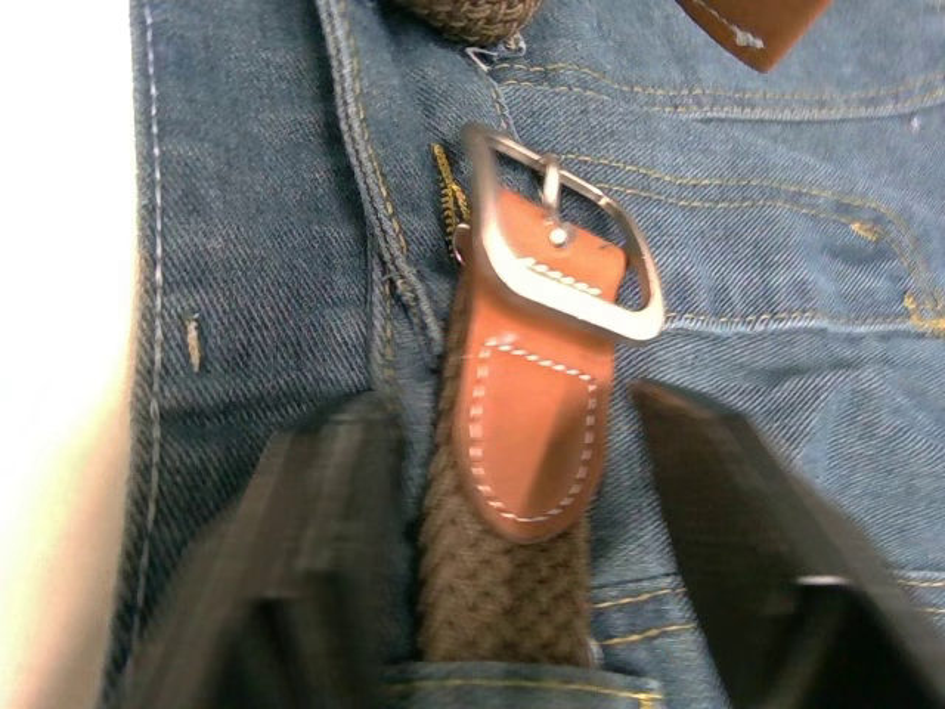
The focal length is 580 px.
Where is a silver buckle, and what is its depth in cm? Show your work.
Location: (638, 325)
Edge pixels: (474, 181), (663, 318)
Span in the image = sqrt((663 - 474)**2 + (318 - 181)**2) = 233 px
Real span ~ 4.5 cm
Depth = focal length * real span / span in the image = 580 * 4.5 / 233 = 11.2 cm
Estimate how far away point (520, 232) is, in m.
0.102
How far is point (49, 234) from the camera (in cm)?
9.1
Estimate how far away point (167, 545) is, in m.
0.081
